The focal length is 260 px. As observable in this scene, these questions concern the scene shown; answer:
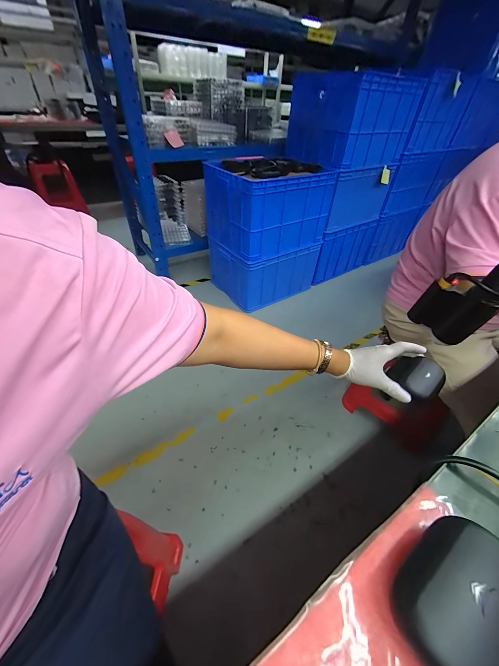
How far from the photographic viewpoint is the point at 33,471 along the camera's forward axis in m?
0.185

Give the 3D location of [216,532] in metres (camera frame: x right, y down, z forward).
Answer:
(-0.098, 0.598, 0.783)

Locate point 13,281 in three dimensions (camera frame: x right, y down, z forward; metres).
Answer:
(-0.131, -0.029, 0.145)

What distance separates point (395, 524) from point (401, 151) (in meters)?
1.831

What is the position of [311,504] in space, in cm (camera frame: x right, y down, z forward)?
(19.7, 54.4, 83.3)

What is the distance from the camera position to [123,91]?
3.608ft

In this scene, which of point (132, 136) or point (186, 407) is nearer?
point (186, 407)

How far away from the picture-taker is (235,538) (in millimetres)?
775

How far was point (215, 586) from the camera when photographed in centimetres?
67.8

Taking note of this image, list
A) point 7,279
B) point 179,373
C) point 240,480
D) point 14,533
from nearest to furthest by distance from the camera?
point 7,279, point 14,533, point 240,480, point 179,373

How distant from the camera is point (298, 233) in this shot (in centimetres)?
139.6

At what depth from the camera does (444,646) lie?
5.31 inches

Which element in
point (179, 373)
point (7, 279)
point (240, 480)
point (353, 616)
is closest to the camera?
point (7, 279)

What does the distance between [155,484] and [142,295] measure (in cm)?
85.6

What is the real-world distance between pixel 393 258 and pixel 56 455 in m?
2.022

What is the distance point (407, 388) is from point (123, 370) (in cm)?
39.0

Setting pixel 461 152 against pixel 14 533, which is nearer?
pixel 14 533

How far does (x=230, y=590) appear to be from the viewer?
2.198 ft

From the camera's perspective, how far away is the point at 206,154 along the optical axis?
1358mm

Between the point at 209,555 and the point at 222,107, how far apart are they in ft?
7.010

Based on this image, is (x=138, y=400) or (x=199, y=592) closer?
(x=199, y=592)

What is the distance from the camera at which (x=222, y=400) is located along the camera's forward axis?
3.618 ft

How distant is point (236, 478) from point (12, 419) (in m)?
0.863
